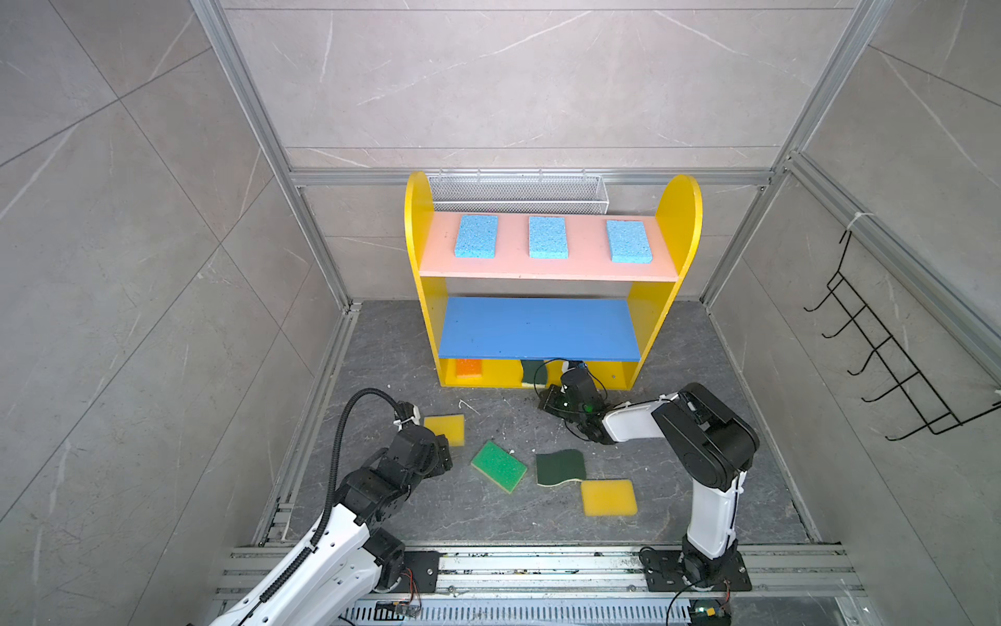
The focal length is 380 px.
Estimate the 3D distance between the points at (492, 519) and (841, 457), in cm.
74.1
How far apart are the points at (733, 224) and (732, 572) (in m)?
0.847
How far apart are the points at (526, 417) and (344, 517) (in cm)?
52.6
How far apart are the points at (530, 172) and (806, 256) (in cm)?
66.5
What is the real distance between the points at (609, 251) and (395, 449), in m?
0.528
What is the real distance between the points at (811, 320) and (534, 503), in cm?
74.9
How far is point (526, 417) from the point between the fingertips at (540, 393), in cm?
7.3
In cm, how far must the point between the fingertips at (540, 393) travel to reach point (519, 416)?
8.1
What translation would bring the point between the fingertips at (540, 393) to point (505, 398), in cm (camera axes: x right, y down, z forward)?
-9.2, 1.6, 1.2
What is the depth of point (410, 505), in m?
0.838
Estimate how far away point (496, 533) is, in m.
0.801
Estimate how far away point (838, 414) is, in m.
0.792
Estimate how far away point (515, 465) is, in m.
0.872
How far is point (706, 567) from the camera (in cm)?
65.2
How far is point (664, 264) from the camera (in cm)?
73.9
